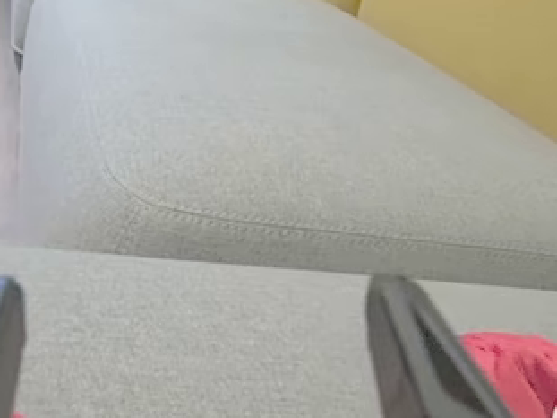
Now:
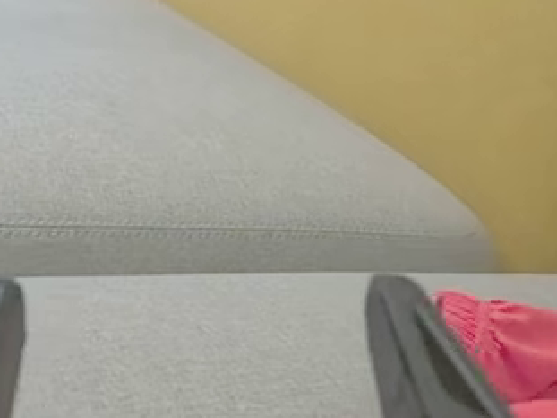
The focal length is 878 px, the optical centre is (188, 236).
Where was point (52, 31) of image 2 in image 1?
[274, 47]
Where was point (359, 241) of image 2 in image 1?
out of view
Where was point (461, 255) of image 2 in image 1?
out of view
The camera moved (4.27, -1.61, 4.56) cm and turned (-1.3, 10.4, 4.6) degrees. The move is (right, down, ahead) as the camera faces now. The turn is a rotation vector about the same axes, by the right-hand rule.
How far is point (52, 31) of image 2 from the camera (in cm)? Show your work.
In image 1: (274, 47)
Lens distortion: small
Without the rotation = (274, 47) rotated by (1.3, -10.4, -4.6) degrees = (98, 26)
Disparity in x = 98 - 52 = 46 px
Pixels from centre = 98 - 188 = -90 px
Depth = (focal length * move right - pixels from centre * move ahead) / disparity = (878 * 4.27 - (-90) * 4.56) / 46 = (3749.06 - (-410.4)) / 46 = 4159.46 / 46 = 90.4 cm
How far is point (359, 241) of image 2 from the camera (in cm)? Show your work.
In image 1: out of view, so can't triangulate
Depth ≈ 68.3 cm
